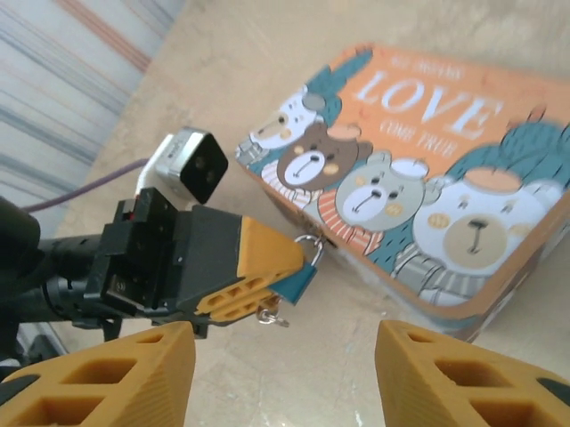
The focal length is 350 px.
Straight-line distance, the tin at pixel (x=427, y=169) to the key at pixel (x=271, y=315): 11.3 cm.
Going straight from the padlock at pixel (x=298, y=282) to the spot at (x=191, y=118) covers 37.8 cm.
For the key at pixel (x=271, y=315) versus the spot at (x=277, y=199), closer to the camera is the key at pixel (x=271, y=315).
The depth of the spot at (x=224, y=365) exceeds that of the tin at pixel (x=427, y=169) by 11.8 cm.
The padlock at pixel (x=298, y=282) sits 18.5 cm from the camera.
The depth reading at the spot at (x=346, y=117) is 22.6 cm.
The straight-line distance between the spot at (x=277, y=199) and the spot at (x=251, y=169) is 3.5 cm.
